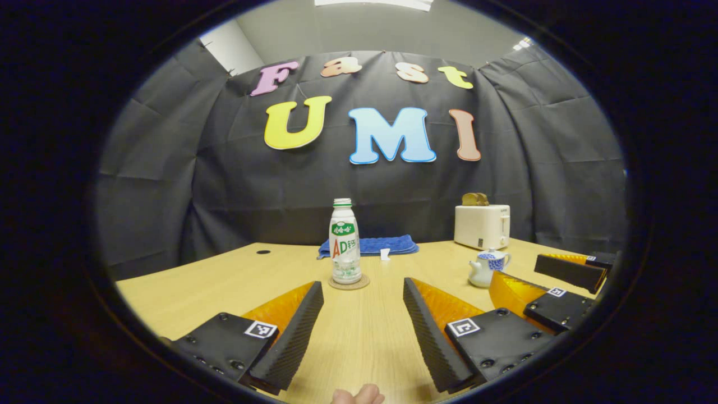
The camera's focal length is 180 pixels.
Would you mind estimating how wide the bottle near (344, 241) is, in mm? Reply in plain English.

The estimated width of the bottle near (344, 241) is 61 millimeters.

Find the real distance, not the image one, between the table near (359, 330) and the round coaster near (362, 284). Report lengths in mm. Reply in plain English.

The estimated distance from the round coaster near (362, 284) to the table near (359, 330) is 161 millimeters.

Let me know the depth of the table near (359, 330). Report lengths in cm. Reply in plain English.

The table near (359, 330) has a depth from the camera of 20.0 centimeters.

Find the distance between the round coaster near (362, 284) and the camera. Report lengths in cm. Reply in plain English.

Relative to the camera, the round coaster near (362, 284) sits at a depth of 36.2 centimeters.

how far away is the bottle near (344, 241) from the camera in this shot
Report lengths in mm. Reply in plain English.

From the viewpoint of this photo, the bottle near (344, 241) is 351 millimeters away.

